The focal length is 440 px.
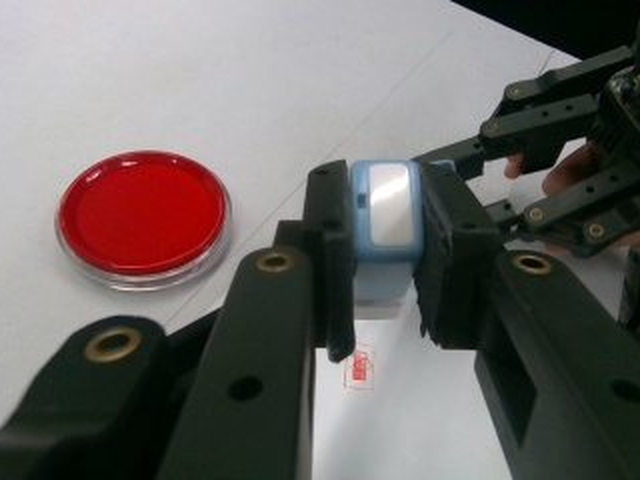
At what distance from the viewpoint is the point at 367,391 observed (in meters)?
0.195

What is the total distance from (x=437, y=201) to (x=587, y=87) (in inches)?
5.52

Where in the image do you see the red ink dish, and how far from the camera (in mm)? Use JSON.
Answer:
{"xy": [145, 215], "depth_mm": 216}

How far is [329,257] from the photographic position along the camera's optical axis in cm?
8.5

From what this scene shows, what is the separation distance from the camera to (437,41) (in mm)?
392

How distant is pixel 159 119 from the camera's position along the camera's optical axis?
27.2cm

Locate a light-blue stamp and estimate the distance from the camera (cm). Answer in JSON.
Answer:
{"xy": [385, 215], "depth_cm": 10.0}

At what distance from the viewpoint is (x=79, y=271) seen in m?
0.208

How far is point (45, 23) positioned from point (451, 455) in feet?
1.186

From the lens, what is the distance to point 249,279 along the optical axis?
7.5 centimetres

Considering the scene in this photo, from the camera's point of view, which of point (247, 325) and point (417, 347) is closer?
point (247, 325)

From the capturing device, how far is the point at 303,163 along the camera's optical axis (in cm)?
27.2

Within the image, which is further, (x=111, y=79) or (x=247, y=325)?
(x=111, y=79)

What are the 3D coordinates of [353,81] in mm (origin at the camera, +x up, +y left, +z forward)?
(122, -26, 332)

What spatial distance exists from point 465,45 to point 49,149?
34.7 centimetres

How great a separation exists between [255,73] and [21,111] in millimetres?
144

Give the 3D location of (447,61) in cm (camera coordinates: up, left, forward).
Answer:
(15.8, -11.3, 37.5)

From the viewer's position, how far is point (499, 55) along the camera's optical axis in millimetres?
399

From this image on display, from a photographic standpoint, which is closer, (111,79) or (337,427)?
(337,427)
